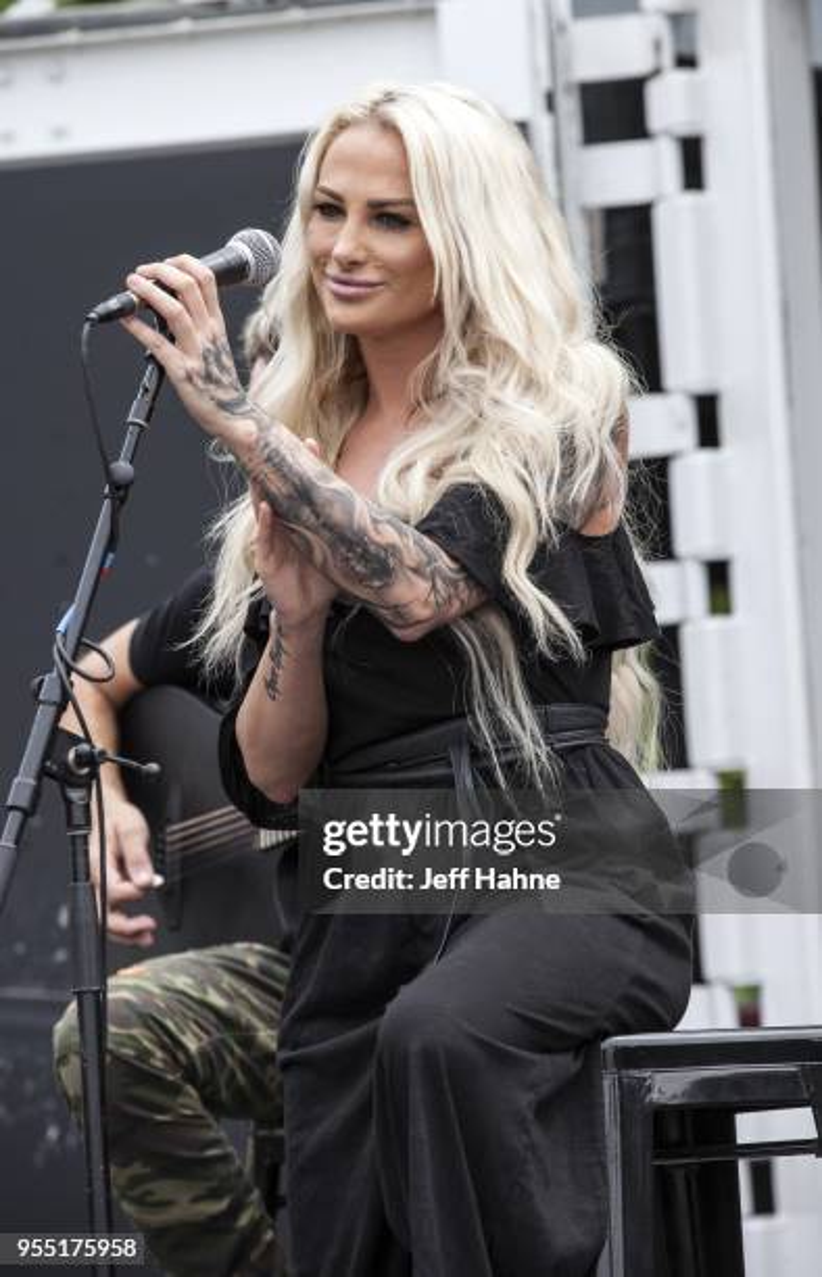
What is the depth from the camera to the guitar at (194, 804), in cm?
800.0
